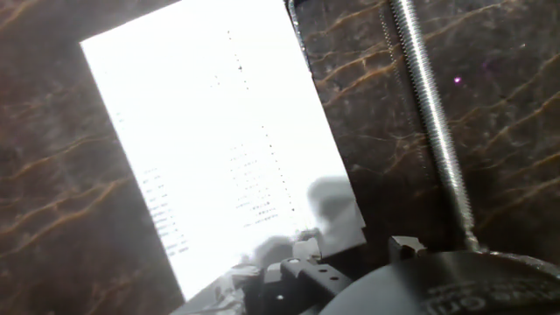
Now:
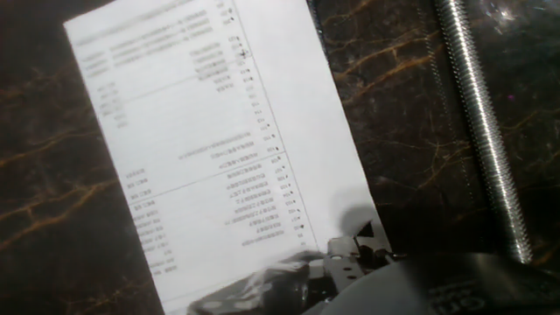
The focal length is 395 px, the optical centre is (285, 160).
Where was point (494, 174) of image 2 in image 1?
[443, 160]
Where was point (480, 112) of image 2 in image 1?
[432, 110]
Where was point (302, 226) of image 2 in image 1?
[293, 209]
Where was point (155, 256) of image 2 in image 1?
[169, 240]
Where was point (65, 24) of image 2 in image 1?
[81, 42]
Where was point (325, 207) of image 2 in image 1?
[311, 192]
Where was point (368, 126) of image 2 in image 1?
[344, 124]
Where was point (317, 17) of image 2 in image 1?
[300, 36]
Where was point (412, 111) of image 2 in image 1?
[379, 110]
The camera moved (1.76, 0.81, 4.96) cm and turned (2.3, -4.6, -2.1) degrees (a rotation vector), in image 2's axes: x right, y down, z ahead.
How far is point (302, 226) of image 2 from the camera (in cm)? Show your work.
Same point in image 1: (293, 209)
Lens distortion: small
Without the rotation = (293, 209) rotated by (-2.3, 4.6, 2.1) degrees = (323, 226)
Disparity in x = 323 - 302 = 21 px
Pixels from centre = 323 - 285 = 38 px
Depth = (focal length * move right - pixels from centre * move ahead) / disparity = (395 * 1.76 - 38 * 4.96) / 21 = (695.2 - 188.48) / 21 = 506.72 / 21 = 24.1 cm
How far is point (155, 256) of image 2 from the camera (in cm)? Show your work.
Same point in image 1: (169, 240)
Lens distortion: small
Without the rotation = (169, 240) rotated by (-2.3, 4.6, 2.1) degrees = (199, 251)
Disparity in x = 199 - 155 = 44 px
Pixels from centre = 199 - 285 = -86 px
Depth = (focal length * move right - pixels from centre * move ahead) / disparity = (395 * 1.76 - (-86) * 4.96) / 44 = (695.2 - (-426.56)) / 44 = 1121.76 / 44 = 25.5 cm
